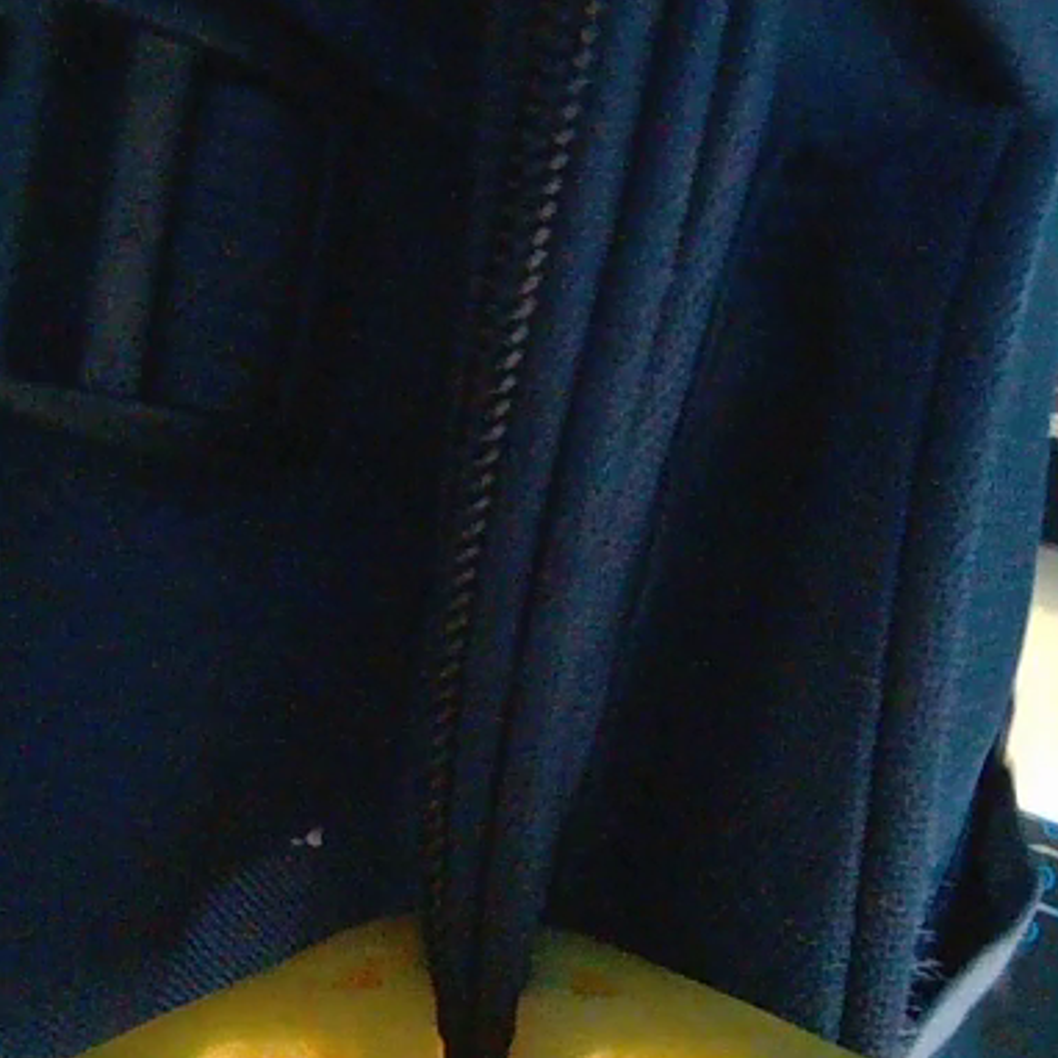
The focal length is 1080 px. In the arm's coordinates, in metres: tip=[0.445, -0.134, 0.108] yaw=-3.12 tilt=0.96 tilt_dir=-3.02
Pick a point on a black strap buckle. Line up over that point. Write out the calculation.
Black strap buckle: pixel (92, 231)
Going straight down, the gripper lands at: (247, 865)
Offset right in the picture ≈ -0.001 m
Offset up in the picture ≈ 0.061 m
Picture right, in the arm's axes = (cos(yaw), sin(yaw)) = (cos(-3.12), sin(-3.12)) = (-1.000, -0.022)
Picture up, in the arm's axes = (-sin(yaw), cos(yaw)) = (0.022, -1.000)
Move = offset right * picture right + offset up * picture up = -0.001 * (-1.000, -0.022) + 0.061 * (0.022, -1.000) = (0.002, -0.061) m
Goal = tip + move = (0.445, -0.134) + (0.002, -0.061) = (0.447, -0.195) m
Length of the move = sqrt(0.002^2 + (-0.061)^2) = 0.061 m
Lined up before the move (within 0.02 m)? 0.061 >= 0.02, so no
